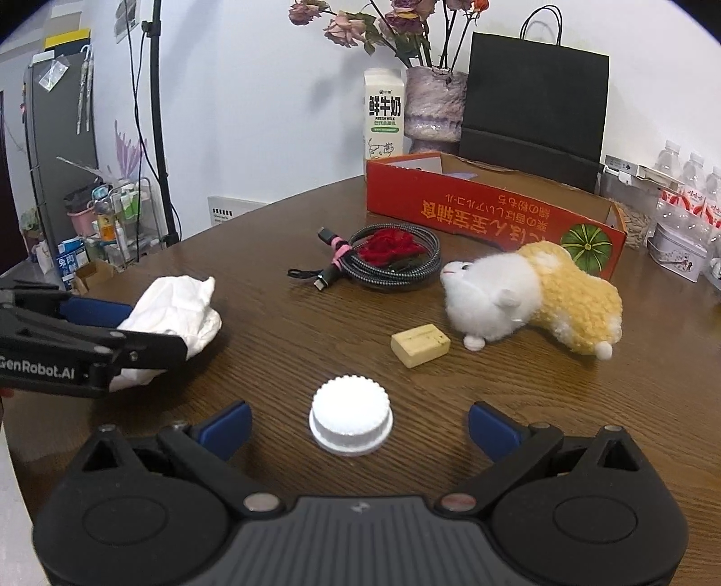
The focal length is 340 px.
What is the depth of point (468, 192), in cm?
33.3
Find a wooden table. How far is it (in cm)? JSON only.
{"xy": [270, 315], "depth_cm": 23.6}
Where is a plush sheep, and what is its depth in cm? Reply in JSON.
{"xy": [532, 299], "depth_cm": 19.4}
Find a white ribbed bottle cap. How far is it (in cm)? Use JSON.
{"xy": [350, 421], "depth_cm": 14.5}
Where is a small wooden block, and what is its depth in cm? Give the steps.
Pixel: (420, 345)
Endpoints: (394, 354), (447, 336)
Span in the image = sqrt((447 - 394)^2 + (354 - 336)^2) = 56 px
True span: about 3.4 cm
Depth = focal length * true span / span in the image = 340 * 3.4 / 56 = 20.6 cm
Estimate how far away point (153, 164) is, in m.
1.252
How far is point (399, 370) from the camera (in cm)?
19.4
